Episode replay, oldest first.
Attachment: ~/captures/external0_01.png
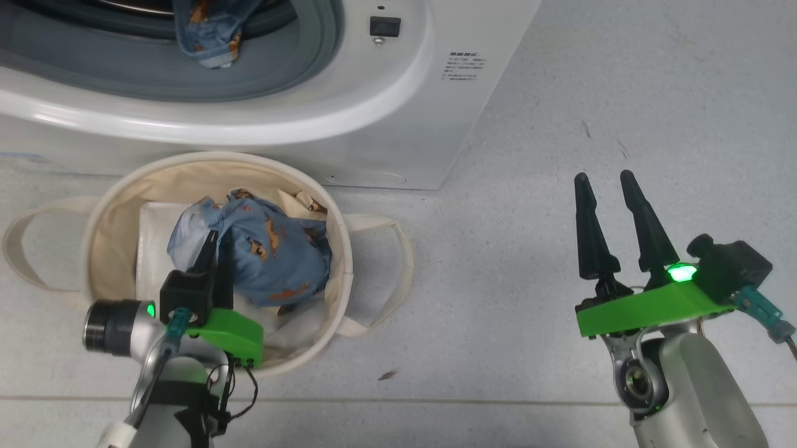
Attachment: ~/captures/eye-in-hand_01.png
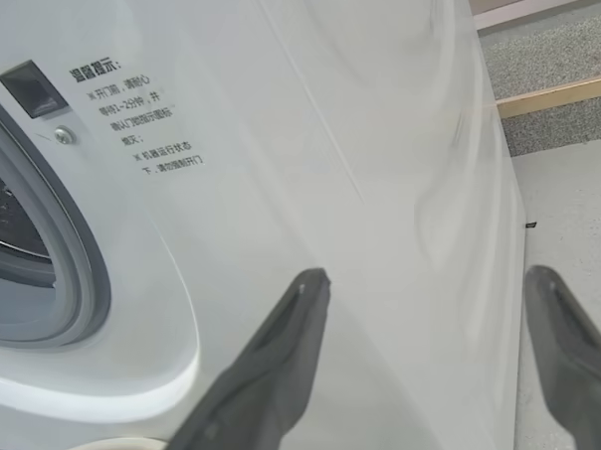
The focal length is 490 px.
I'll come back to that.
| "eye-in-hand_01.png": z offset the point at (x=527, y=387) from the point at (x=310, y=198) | 11 inches. |
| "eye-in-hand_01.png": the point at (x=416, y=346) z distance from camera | 11 inches. |
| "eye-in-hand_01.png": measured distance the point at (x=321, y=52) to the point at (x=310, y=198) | 3 inches. |
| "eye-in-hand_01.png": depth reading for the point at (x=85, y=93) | 8 inches. |
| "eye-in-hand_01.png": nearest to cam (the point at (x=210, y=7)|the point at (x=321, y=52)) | The point at (x=210, y=7). |
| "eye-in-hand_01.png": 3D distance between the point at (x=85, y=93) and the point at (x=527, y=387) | 20 inches. |
